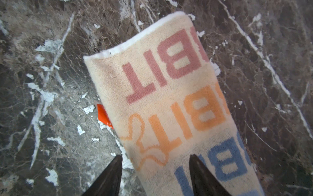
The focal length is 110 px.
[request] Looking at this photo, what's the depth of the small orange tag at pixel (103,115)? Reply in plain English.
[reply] The depth is 0.116 m.
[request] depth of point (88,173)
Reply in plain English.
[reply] The camera is 0.128 m from point (88,173).
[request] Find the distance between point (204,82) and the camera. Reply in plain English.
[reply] The camera is 0.125 m from point (204,82).
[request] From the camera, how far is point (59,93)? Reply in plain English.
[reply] About 0.126 m from the camera.
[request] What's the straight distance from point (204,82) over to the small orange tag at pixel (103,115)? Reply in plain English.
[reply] That's roughly 0.117 m.
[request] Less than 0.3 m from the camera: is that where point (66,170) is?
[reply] yes
